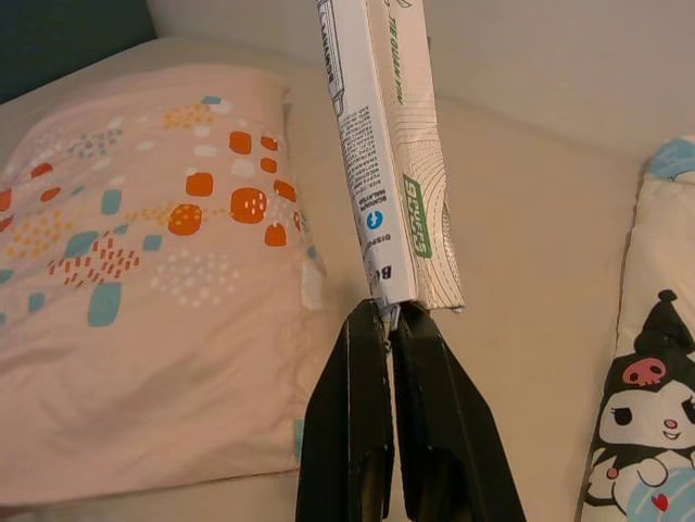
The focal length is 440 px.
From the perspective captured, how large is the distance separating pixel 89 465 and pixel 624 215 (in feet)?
2.366

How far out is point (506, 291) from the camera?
54.4 cm

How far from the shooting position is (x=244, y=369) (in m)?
0.327

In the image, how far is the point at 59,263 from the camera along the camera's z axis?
1.172ft

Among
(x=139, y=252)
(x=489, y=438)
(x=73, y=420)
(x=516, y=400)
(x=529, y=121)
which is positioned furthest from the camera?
(x=529, y=121)

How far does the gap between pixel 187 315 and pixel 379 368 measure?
292 mm

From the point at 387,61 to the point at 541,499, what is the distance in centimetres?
41.7

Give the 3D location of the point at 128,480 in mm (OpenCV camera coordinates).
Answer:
(-158, 161, 305)

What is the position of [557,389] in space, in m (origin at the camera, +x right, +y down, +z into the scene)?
(0.218, 0.145, 0.462)

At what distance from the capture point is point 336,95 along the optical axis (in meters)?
0.120

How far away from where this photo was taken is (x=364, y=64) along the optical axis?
0.380 ft

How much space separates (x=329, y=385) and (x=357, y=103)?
73 mm

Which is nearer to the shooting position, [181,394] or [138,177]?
[181,394]

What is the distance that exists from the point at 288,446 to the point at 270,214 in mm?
200

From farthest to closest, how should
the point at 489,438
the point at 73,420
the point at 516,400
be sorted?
the point at 516,400 → the point at 73,420 → the point at 489,438

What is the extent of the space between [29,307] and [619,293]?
0.632 m

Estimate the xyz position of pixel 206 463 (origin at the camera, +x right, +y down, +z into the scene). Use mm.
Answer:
(-103, 150, 308)

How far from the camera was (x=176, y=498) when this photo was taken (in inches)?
14.32

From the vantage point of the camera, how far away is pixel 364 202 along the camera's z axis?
10.8 centimetres

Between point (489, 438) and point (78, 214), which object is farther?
point (78, 214)

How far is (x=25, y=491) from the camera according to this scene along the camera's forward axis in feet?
0.970

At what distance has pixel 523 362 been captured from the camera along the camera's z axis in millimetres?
481

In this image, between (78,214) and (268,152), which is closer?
(78,214)
